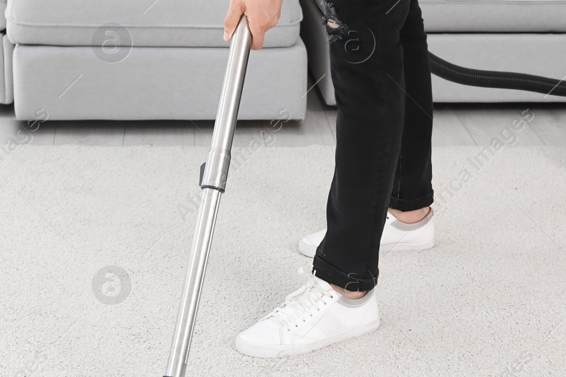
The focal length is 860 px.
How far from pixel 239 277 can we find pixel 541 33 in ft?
4.13

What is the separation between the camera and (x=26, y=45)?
217cm

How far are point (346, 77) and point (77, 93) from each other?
1107 mm

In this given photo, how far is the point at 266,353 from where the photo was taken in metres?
1.39

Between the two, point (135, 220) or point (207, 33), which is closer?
point (135, 220)

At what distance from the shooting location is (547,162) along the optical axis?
2.19m

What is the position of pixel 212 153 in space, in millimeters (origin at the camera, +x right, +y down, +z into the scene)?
(-94, -47, 1150)

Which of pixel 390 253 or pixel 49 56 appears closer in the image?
pixel 390 253

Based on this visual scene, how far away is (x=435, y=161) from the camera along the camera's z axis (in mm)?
2165

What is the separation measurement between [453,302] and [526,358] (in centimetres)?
19

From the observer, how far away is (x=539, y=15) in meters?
2.36

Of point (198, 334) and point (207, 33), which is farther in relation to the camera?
point (207, 33)

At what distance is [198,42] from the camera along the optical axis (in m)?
2.19

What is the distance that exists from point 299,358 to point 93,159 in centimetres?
92

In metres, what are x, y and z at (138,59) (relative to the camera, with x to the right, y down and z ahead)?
(-0.37, -0.33, 2.19)

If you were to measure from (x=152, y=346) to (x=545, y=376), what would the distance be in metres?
0.62

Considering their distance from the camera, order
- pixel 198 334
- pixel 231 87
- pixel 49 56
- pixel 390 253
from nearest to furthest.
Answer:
pixel 231 87 < pixel 198 334 < pixel 390 253 < pixel 49 56

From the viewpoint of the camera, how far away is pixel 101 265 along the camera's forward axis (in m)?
1.64

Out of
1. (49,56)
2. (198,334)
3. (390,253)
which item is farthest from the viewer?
(49,56)

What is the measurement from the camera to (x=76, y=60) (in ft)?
7.09

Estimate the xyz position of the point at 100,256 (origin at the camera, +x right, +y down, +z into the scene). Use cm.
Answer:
(-36, 13, 167)

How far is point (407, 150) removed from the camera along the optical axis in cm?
161

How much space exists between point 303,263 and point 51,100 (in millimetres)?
900
